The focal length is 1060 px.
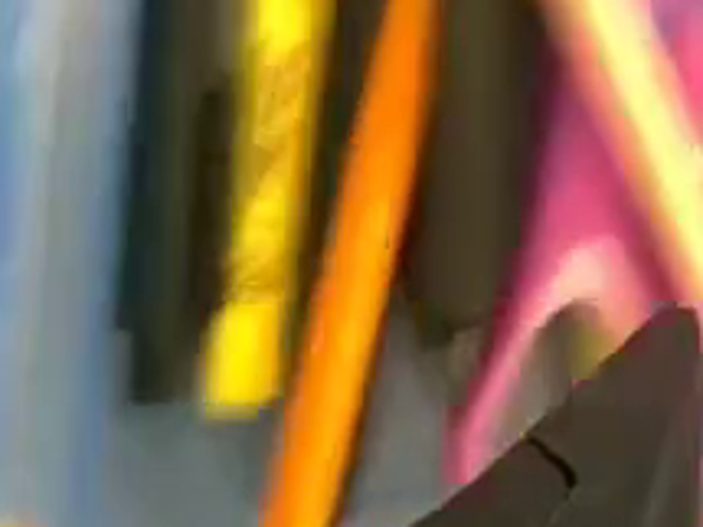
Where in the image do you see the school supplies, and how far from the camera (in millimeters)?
[462,60], 135 millimeters

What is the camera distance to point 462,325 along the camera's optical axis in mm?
140

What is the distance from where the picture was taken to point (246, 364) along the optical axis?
142 millimetres

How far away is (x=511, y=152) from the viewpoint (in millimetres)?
137

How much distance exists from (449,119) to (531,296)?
2.5cm

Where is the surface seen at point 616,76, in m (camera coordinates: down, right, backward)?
(-0.024, 0.034, -0.135)

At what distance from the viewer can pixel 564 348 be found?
5.59 inches

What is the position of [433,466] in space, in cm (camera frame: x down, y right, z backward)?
(3.0, 1.3, -16.3)

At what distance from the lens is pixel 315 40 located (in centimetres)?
14.0

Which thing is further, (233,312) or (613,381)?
(233,312)

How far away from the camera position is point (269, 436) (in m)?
0.16

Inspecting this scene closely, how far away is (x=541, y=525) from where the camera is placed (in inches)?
2.47

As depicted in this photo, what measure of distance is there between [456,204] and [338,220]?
0.01m

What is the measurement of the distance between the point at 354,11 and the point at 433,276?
0.117 feet

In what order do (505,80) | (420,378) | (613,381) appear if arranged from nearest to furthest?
1. (613,381)
2. (505,80)
3. (420,378)

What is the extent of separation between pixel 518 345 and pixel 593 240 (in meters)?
0.02

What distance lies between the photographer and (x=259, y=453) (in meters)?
0.16

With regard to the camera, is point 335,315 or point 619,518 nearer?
point 619,518
